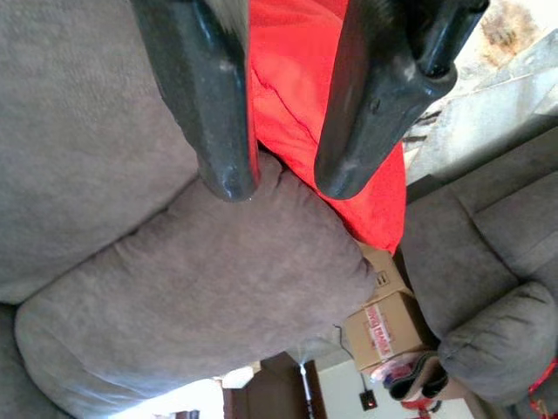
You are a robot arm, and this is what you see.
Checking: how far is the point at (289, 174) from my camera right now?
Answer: Seen from the camera, the point at (289, 174) lies at a depth of 40.0 cm.
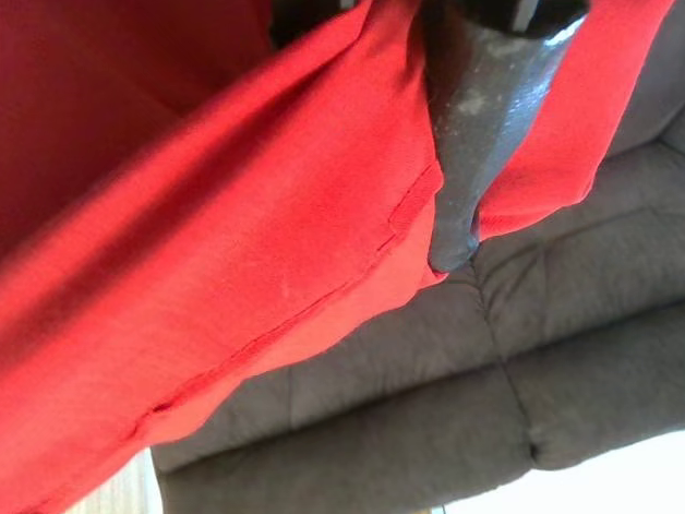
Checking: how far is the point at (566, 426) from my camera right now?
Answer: Seen from the camera, the point at (566, 426) lies at a depth of 78.1 cm.
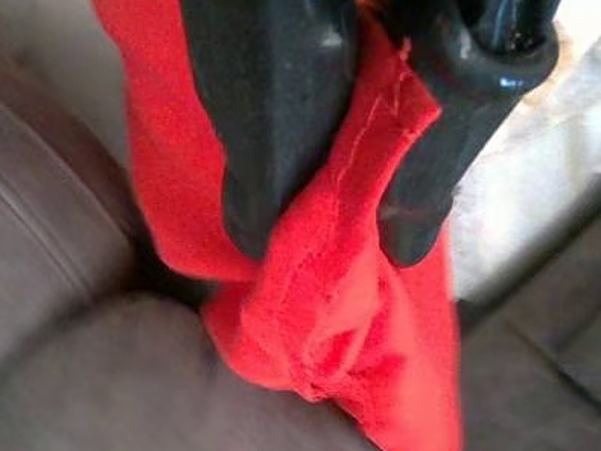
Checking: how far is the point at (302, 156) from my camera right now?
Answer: Seen from the camera, the point at (302, 156) lies at a depth of 6.2 cm.
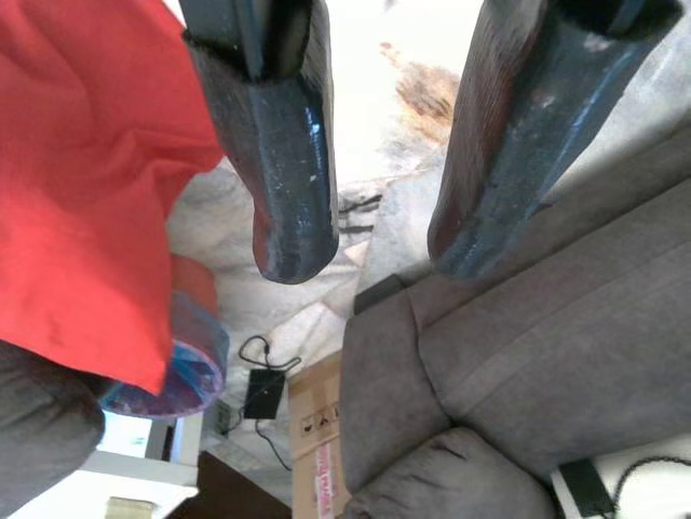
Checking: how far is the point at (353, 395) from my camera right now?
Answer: Seen from the camera, the point at (353, 395) lies at a depth of 86.4 cm.
